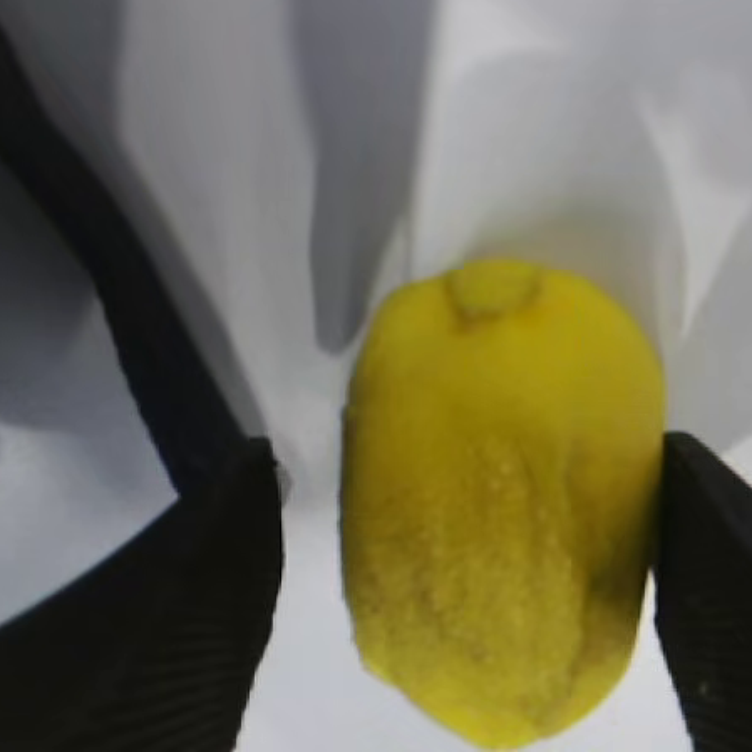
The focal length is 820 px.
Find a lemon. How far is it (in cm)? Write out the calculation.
Pixel: (506, 409)
Edges: (342, 491), (653, 516)
Span in pixels = sqrt((653 - 342)**2 + (516 - 491)**2) = 312 px
Actual span ~ 4.1 cm
Depth = focal length * actual span / span in pixels = 820 * 4.1 / 312 = 10.8 cm
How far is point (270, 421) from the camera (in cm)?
15.6
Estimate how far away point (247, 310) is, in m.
0.146
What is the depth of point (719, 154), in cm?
10.7
